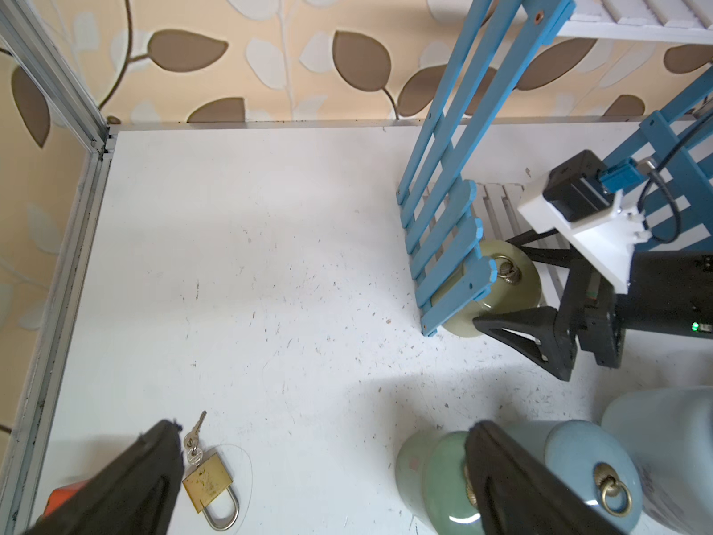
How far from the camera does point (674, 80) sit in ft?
2.054

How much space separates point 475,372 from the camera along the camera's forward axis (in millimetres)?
374

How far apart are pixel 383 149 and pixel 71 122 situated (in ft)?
1.570

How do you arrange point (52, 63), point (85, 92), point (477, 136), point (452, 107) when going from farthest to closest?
1. point (85, 92)
2. point (52, 63)
3. point (452, 107)
4. point (477, 136)

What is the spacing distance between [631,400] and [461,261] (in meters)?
0.252

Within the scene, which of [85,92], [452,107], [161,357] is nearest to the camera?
[452,107]

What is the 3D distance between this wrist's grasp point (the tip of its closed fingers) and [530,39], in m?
0.240

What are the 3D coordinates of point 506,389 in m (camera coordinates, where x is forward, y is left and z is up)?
(0.373, -0.175, -0.135)

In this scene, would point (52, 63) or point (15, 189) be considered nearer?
point (15, 189)

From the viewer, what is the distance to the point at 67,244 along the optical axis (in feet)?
1.245

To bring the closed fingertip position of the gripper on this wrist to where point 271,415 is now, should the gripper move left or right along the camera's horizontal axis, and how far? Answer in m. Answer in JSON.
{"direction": "left", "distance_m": 0.082}

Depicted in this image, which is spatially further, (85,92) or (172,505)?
(85,92)

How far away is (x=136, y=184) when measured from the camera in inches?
15.56

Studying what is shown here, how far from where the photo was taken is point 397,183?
1.552 ft

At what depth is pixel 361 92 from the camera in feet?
1.641

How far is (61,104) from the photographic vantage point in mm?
381

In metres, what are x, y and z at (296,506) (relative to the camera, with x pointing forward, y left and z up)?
(0.287, 0.059, -0.218)

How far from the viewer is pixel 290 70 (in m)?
0.442

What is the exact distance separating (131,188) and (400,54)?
43.8cm

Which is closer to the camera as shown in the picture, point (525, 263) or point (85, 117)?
point (525, 263)

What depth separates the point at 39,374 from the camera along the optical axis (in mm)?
320

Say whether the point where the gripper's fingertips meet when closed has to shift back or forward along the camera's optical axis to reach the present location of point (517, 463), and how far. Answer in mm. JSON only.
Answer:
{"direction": "back", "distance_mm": 17}

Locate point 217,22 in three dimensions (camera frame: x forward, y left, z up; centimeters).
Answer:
(37.1, 18.2, 29.9)

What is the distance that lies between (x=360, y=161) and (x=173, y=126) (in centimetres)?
31.5

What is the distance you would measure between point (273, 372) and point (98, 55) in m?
0.462

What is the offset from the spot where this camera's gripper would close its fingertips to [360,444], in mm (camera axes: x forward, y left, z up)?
(224, -13, -126)

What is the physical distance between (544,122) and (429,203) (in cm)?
41.5
